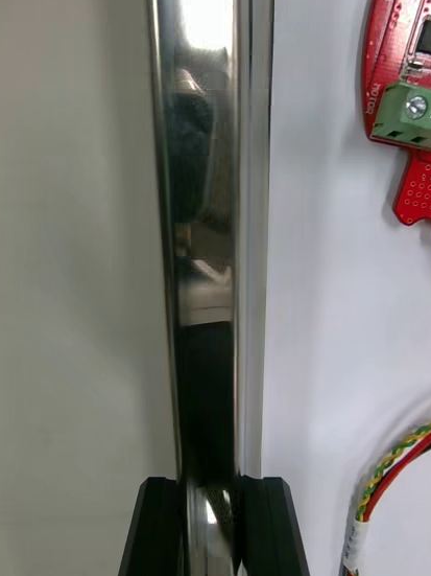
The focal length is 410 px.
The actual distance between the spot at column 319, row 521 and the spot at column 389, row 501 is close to 3 cm.
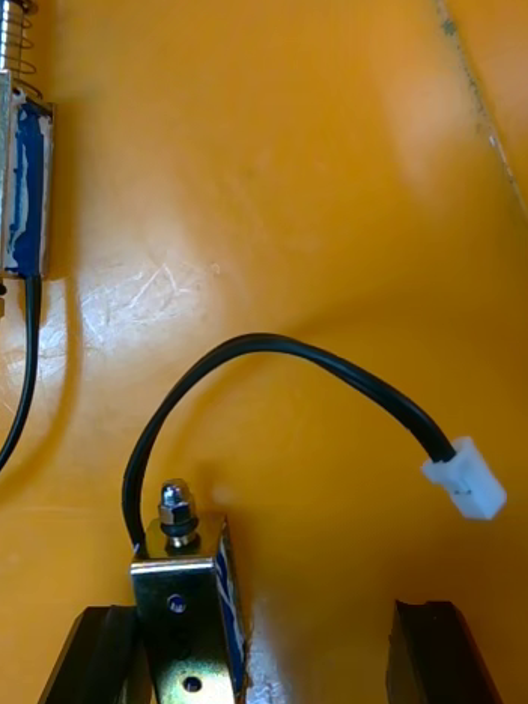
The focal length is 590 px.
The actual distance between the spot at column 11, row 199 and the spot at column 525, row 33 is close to 9 cm.
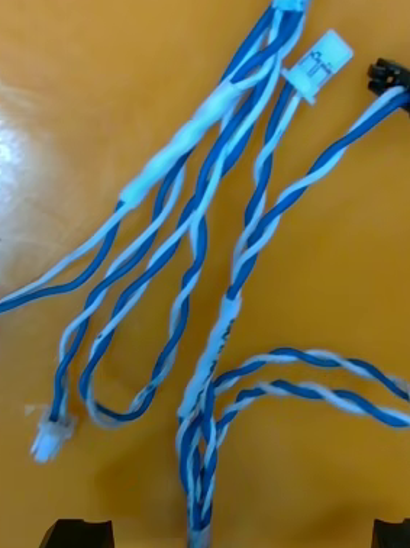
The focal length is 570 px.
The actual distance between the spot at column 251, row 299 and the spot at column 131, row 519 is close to 5 cm.
